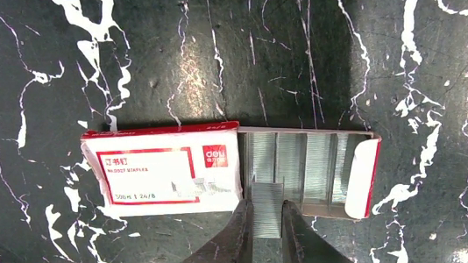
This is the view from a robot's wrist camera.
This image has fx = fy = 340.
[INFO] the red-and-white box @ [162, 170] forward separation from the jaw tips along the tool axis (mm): 14
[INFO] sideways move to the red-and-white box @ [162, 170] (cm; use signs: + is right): -4.7
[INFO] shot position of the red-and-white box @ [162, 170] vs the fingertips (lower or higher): higher
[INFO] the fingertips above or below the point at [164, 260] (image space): above
